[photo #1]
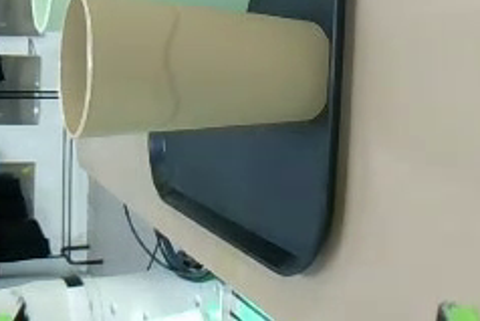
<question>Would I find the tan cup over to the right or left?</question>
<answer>Left</answer>
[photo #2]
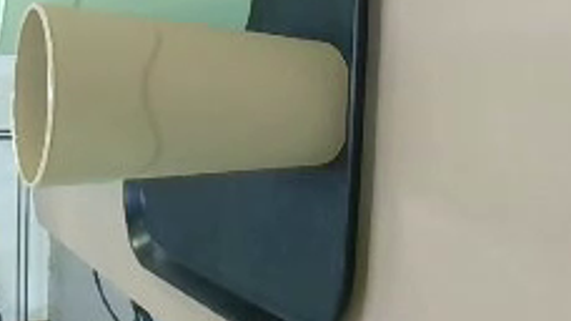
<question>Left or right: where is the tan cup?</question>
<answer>Left</answer>
